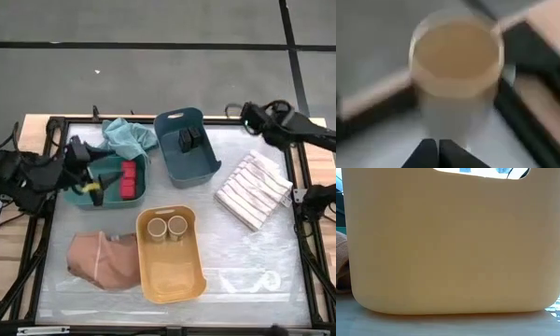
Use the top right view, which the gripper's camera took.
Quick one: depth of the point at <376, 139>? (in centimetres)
28.4cm
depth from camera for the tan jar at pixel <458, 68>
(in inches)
7.8in
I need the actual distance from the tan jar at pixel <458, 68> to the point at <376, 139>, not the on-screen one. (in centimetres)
12.8cm
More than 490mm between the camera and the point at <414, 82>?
no
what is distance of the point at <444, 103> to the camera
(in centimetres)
20.3cm
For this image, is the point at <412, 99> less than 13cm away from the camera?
no
